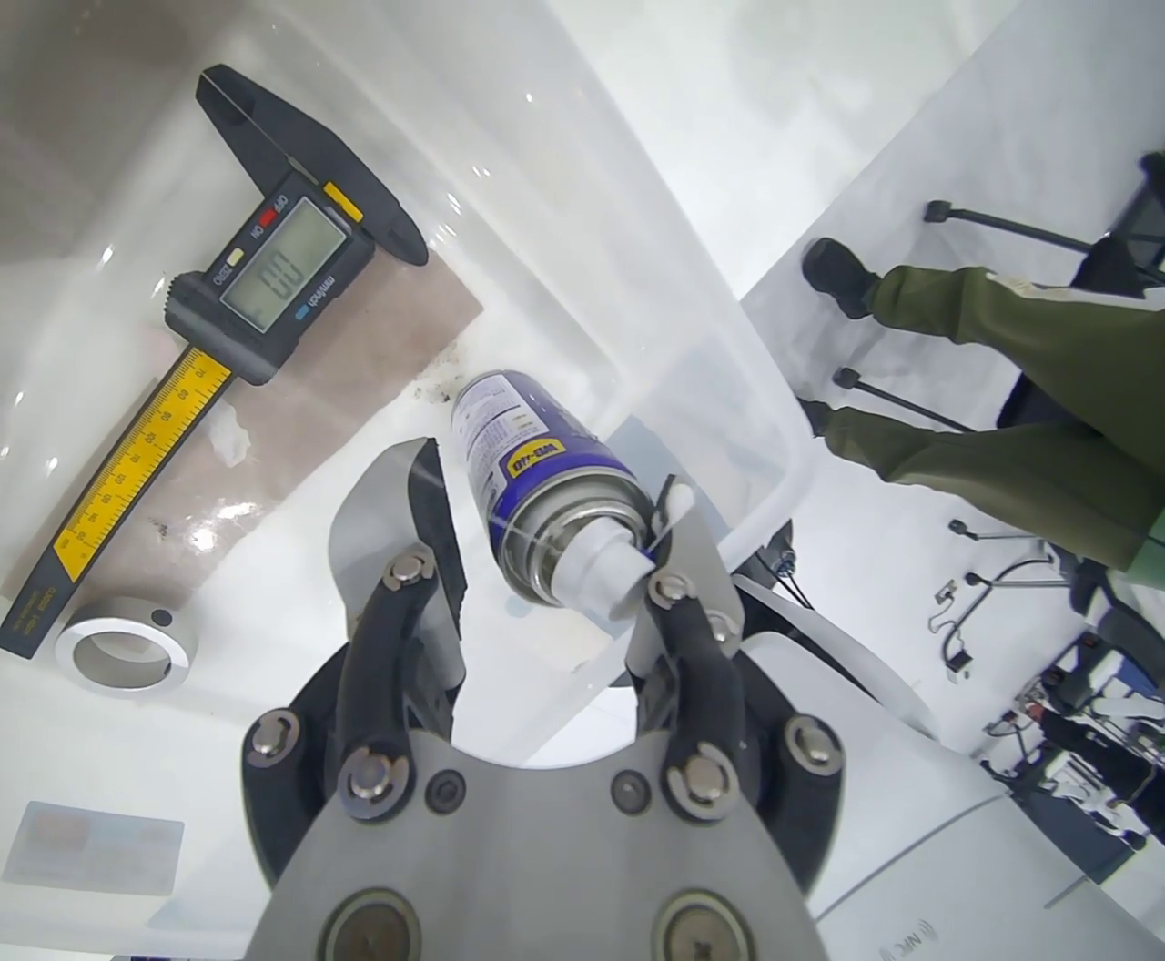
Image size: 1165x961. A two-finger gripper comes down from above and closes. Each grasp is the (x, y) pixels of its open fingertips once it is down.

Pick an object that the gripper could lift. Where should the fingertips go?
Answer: [[177, 194], [366, 354]]

